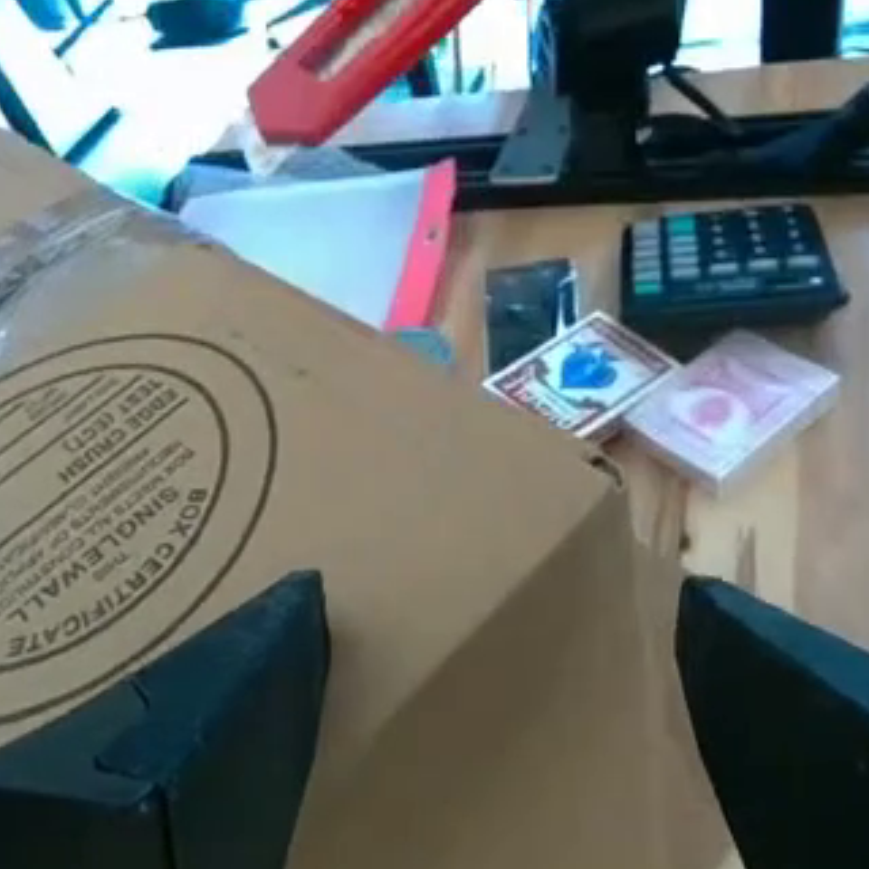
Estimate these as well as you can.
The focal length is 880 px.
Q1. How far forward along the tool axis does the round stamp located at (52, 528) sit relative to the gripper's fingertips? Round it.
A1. approx. 2 cm

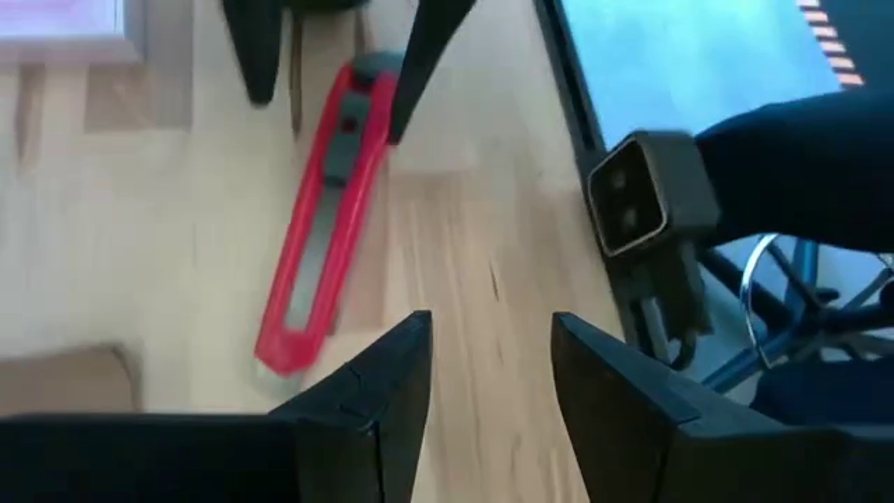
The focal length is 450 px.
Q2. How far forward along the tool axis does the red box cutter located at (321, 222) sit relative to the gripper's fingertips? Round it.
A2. approx. 10 cm

